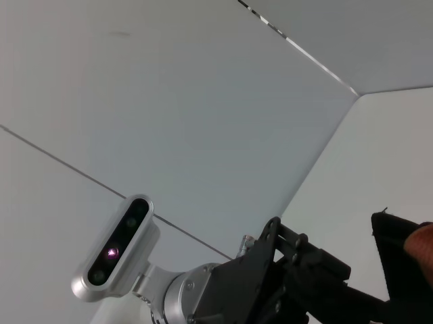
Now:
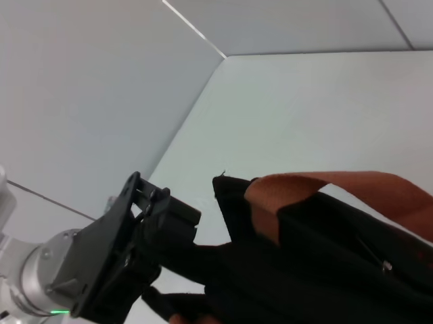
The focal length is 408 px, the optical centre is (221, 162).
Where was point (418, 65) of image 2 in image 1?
out of view
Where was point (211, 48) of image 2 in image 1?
[344, 88]
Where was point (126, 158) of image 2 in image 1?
[256, 197]
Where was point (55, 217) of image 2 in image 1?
[191, 250]
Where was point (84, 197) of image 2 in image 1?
[217, 233]
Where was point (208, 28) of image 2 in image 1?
[340, 68]
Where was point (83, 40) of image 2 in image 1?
[221, 88]
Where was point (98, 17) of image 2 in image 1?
[235, 67]
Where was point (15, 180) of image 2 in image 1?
[160, 214]
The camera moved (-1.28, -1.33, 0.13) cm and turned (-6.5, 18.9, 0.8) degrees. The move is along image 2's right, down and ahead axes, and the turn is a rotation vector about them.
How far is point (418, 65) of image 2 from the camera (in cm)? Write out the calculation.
Same point in image 1: out of view, so can't triangulate
Estimated depth: about 47.4 cm
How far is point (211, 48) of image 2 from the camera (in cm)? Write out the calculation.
Same point in image 1: (344, 88)
Lens distortion: small
With the camera's turn undone = (344, 88) rotated by (6.5, -18.9, -0.8) degrees = (206, 42)
Shift in y = 42 - 48 = -6 px, too small to triangulate
Estimated depth: about 82.1 cm
